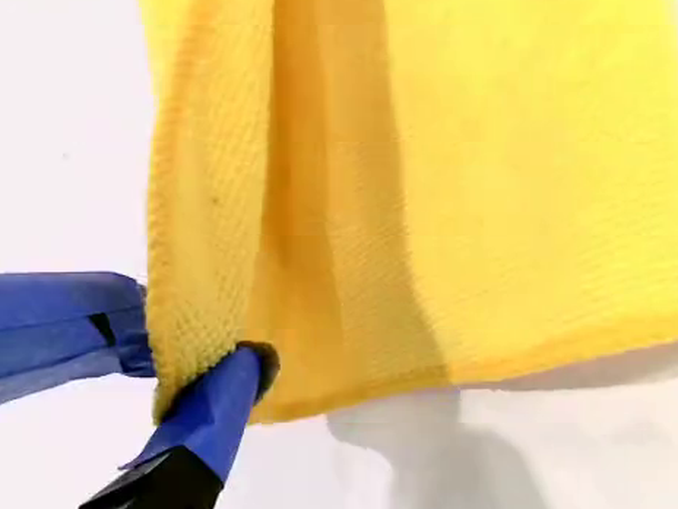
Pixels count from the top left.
(1) how far away is the towel at (456, 149) from the surface at (536, 465)
Solution: about 8 centimeters
(2) How far apart are the surface at (477, 414) and the surface at (358, 340) in real space, point to point?
Solution: about 4 centimeters
(3) What is the true 3D distance from the surface at (531, 342) to the surface at (573, 97)?
Solution: about 5 centimeters
(4) Could you check if the towel at (456, 149) is closer to the camera than 30 centimeters? True or false?
Solution: true
(5) What's the as-the-crow-flies distance from the surface at (617, 182) to the surface at (425, 338)?
Solution: about 6 centimeters
(6) What distance separates the surface at (617, 182) from the camera?
Solution: about 14 centimeters
(7) Guess how far the surface at (425, 338) is from the lens.
Solution: about 17 centimeters
(8) From this vantage point, how far off is the surface at (358, 340)?
Solution: about 18 centimeters
